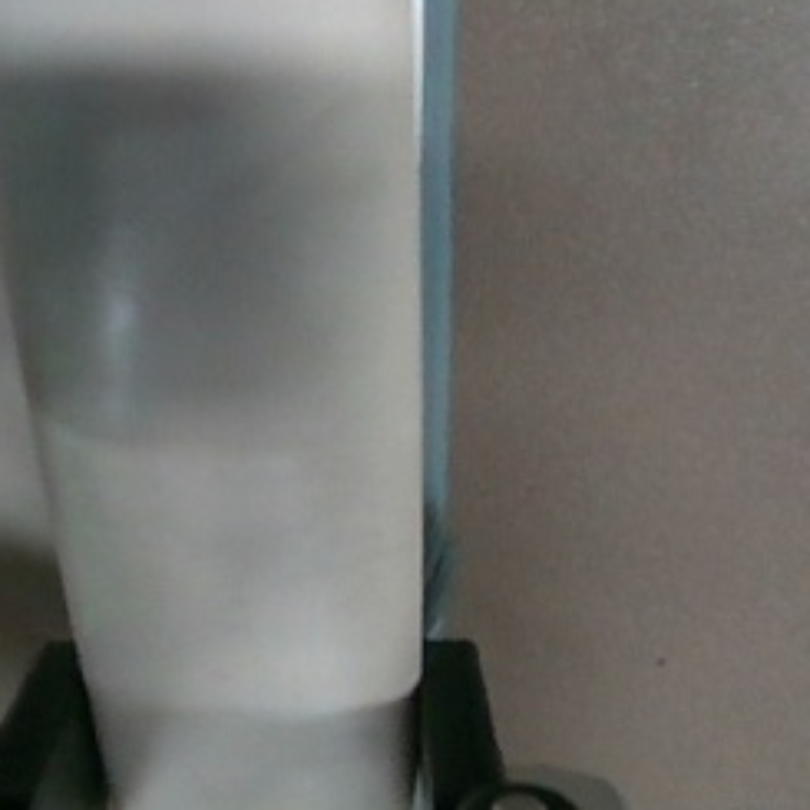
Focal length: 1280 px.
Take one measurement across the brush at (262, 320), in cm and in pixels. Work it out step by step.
True size ≈ 4.3 cm
Edge pixels: (16, 331), (419, 313)
Size in pixels = √((419 − 16)² + (331 − 313)²) = 403 px
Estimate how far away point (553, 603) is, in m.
0.192
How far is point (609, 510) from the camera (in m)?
0.188
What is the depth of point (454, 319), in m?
0.188
